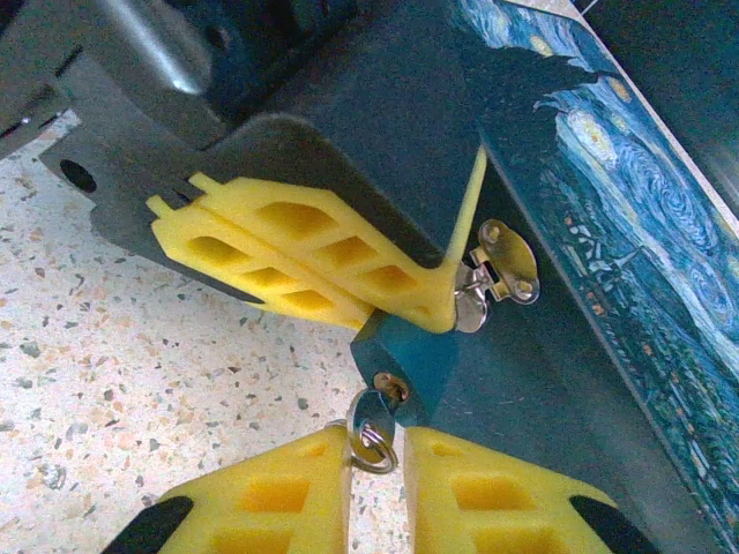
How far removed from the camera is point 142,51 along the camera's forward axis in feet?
0.141

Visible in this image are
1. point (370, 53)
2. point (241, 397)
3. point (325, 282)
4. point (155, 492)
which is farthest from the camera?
point (241, 397)

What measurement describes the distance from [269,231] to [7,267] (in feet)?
0.287

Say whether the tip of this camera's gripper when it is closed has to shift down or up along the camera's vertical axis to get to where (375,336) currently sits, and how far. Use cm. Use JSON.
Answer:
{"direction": "up", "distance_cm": 2.4}

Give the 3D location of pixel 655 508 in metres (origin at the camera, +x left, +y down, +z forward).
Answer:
(-0.065, 0.052, 0.103)

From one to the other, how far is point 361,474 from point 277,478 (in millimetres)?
73

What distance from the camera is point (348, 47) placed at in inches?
2.39

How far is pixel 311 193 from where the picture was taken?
59mm

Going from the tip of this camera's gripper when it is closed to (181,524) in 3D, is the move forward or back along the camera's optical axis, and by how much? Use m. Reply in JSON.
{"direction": "back", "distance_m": 0.035}

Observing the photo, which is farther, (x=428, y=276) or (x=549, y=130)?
(x=549, y=130)

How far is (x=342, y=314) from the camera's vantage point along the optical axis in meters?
0.098

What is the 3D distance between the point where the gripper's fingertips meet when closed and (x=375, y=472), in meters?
0.005

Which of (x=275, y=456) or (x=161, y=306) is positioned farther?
(x=161, y=306)

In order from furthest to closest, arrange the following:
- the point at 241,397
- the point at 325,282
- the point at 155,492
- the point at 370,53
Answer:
the point at 241,397 → the point at 155,492 → the point at 325,282 → the point at 370,53

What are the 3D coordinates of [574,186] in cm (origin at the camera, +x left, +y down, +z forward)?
(-5.7, -2.7, 12.7)

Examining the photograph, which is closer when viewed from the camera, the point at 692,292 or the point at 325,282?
the point at 325,282

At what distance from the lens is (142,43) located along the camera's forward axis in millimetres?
42

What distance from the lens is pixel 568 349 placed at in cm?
11.0

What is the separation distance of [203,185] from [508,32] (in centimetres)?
13.5

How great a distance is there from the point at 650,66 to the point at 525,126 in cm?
47.7

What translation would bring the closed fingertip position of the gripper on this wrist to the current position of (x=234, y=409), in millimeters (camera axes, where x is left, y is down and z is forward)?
(40, 1, 33)

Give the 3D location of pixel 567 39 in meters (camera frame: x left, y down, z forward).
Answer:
(-0.078, -0.097, 0.179)

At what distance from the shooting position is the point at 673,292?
13.0cm

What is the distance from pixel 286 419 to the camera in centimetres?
13.2

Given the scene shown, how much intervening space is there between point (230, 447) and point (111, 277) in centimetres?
5.7

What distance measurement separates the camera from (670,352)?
0.375 ft

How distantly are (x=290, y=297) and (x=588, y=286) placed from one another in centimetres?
7.1
